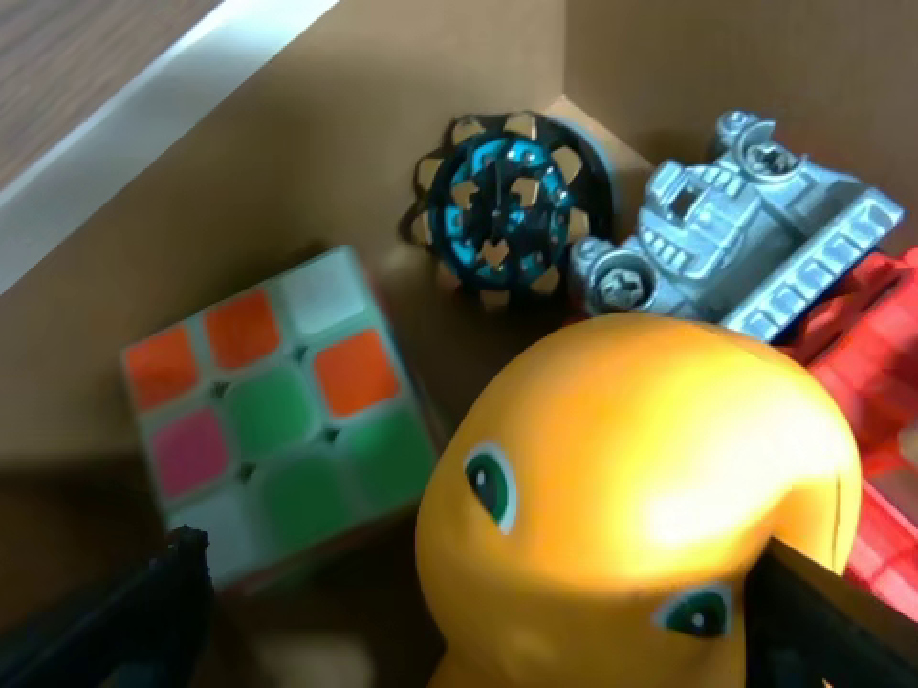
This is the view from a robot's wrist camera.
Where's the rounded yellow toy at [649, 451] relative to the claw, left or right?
right
